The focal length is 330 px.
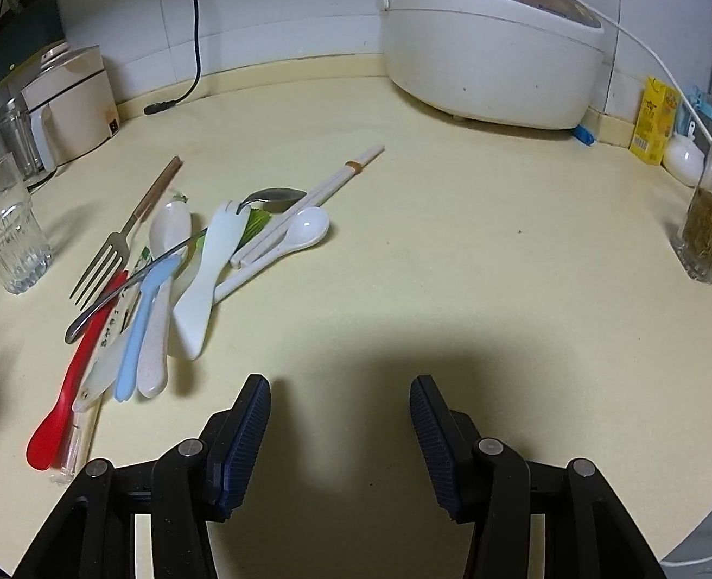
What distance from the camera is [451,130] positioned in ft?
1.066

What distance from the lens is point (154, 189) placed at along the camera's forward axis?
0.830 ft

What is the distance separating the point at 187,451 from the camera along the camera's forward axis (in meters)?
0.071

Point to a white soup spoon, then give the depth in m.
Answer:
[299,235], 0.190 m

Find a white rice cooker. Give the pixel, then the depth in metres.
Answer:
(489, 37), 0.227 metres

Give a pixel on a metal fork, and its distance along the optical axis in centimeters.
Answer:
(114, 255), 19.2 centimeters

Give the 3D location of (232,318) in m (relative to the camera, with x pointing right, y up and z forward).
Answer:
(-0.062, -0.014, 0.160)

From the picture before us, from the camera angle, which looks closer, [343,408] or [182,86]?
[343,408]

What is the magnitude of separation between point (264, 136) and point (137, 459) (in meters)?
0.329

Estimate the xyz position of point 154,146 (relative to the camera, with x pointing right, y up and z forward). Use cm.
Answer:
(-26.5, 19.4, 35.8)

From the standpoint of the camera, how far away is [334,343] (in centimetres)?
14.9

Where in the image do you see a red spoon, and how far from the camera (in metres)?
(71, 374), 0.127 metres

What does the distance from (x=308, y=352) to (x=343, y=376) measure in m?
0.020

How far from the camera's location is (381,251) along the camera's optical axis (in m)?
0.190

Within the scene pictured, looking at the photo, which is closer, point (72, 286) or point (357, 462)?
point (357, 462)

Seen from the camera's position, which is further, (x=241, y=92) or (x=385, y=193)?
(x=241, y=92)

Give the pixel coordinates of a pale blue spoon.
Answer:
(141, 325)

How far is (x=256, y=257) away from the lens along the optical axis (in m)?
0.184

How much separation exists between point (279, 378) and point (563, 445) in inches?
4.94

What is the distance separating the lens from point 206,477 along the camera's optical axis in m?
0.066

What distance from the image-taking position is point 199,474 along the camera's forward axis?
2.64 inches

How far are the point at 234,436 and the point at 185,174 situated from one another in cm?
28.7
